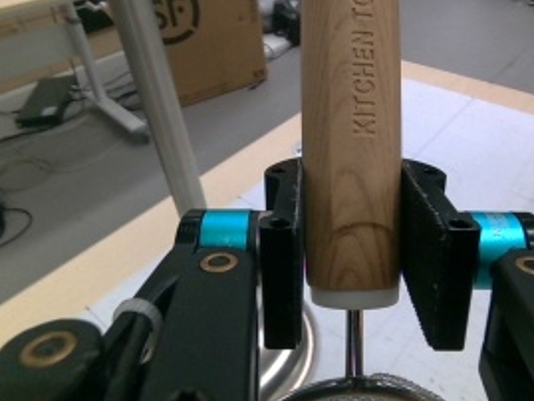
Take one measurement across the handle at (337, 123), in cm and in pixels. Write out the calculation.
Actual size ≈ 2.0 cm
Opposite edges: (304, 123), (400, 123)
Size in pixels = 400 - 304 = 96 px
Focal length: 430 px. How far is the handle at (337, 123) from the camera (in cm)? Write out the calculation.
Depth = focal length * actual size / size in pixels = 430 * 2.0 / 96 = 9.0 cm
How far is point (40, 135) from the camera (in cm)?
184.4
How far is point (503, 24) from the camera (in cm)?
273.7
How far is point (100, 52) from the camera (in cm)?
245.9
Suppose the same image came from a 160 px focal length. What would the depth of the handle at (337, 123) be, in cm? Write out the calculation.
Depth = focal length * actual size / size in pixels = 160 * 2.0 / 96 = 3.3 cm
